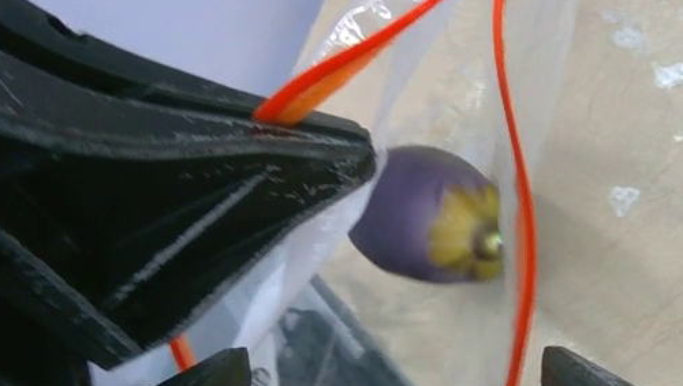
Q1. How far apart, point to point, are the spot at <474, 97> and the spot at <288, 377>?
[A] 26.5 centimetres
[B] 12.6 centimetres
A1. A

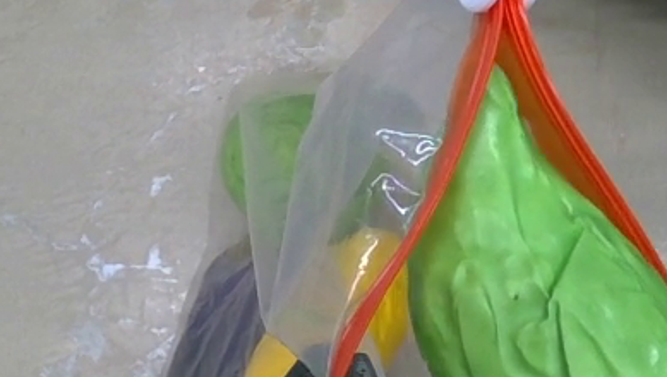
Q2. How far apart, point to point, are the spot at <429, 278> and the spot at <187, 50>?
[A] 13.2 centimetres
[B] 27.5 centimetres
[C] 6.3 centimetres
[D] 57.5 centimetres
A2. B

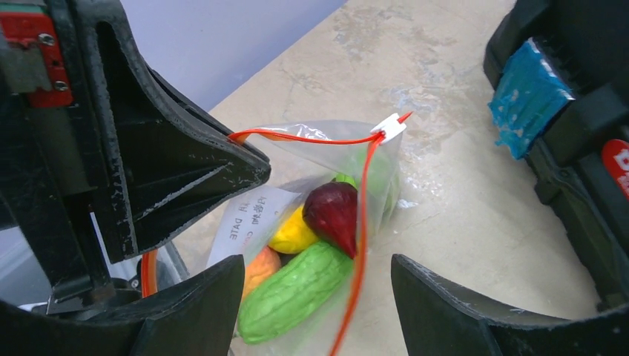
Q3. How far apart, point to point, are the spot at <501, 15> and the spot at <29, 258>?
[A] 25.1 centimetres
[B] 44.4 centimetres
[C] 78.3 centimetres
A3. C

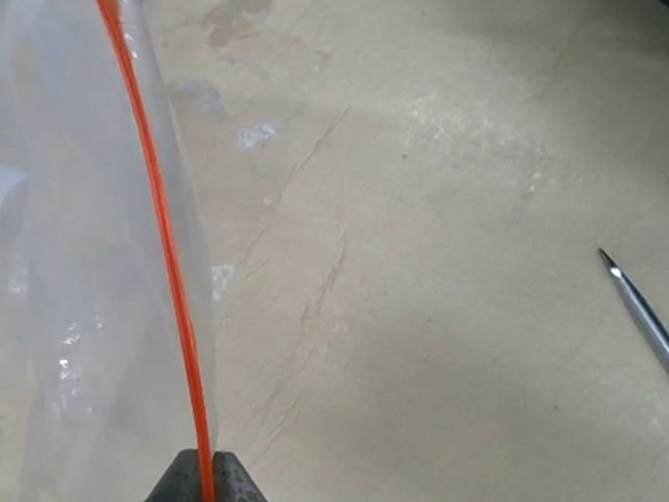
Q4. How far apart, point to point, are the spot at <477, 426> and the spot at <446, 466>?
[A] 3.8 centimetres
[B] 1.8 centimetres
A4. B

